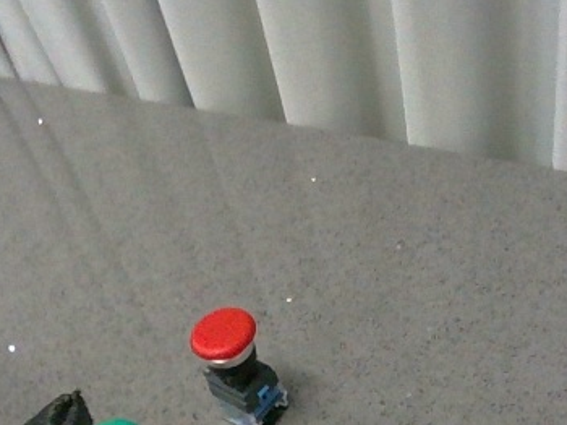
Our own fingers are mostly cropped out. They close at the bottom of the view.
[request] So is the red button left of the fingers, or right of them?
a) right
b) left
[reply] b
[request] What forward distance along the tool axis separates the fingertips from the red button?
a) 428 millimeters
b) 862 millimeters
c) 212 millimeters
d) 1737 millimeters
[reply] c
